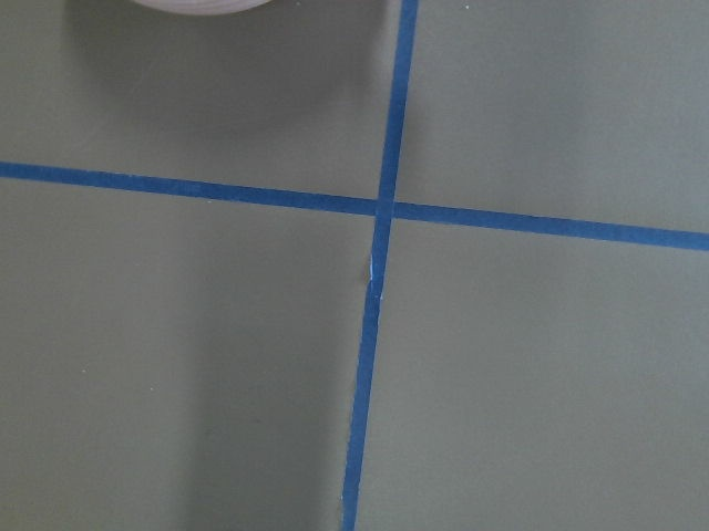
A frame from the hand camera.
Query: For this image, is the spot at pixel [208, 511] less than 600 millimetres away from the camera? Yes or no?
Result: Yes
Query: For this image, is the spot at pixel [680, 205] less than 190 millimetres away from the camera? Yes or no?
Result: No
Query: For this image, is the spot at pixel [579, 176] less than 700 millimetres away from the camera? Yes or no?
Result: Yes
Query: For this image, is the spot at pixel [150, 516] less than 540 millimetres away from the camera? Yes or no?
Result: Yes
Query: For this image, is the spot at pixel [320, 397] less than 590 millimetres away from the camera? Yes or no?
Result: Yes
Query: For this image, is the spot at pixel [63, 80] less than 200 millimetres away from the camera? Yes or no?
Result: No
